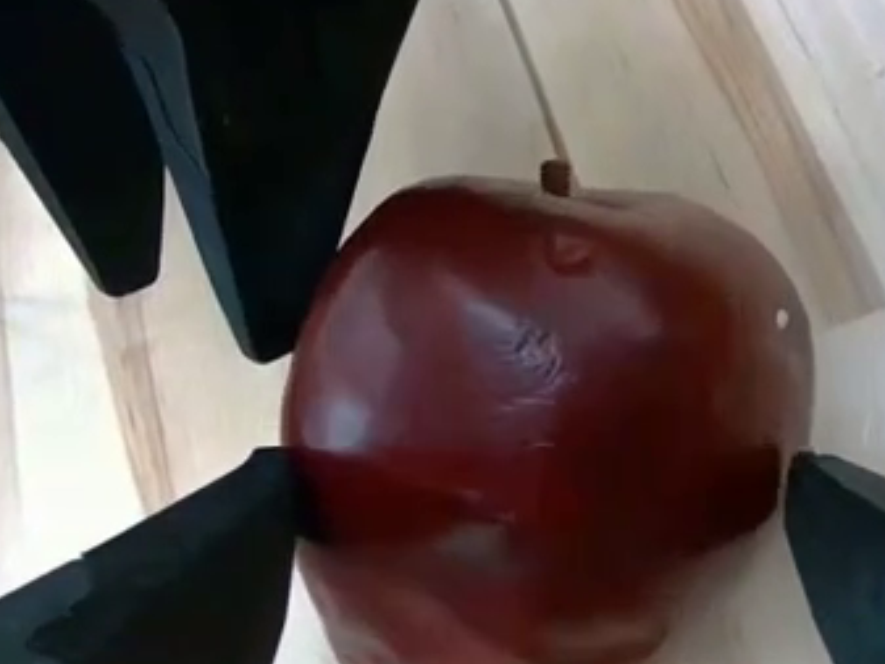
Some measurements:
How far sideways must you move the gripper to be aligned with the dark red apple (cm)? 0.3 centimetres left.
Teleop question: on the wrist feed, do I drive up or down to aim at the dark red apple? Up.
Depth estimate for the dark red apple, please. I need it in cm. 9.2 centimetres.
